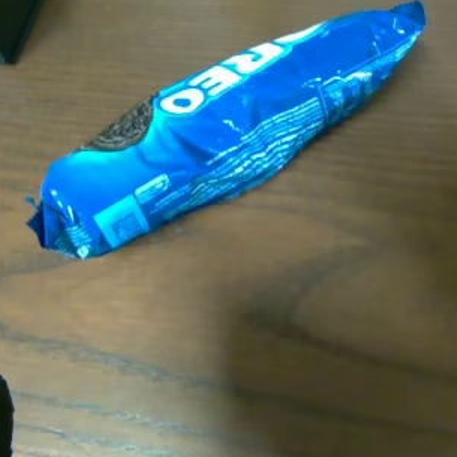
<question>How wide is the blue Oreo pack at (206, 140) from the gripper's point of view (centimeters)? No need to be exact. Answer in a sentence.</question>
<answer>Side to side, the width of the blue Oreo pack at (206, 140) is about 5 centimeters.</answer>
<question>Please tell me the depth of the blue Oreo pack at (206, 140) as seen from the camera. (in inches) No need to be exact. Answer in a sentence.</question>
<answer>The blue Oreo pack at (206, 140) has a depth from the camera of 8 inches.</answer>
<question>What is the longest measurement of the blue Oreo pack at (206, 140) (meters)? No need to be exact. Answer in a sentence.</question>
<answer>Lengthwise, the blue Oreo pack at (206, 140) comes in at around 0.17 meters.</answer>
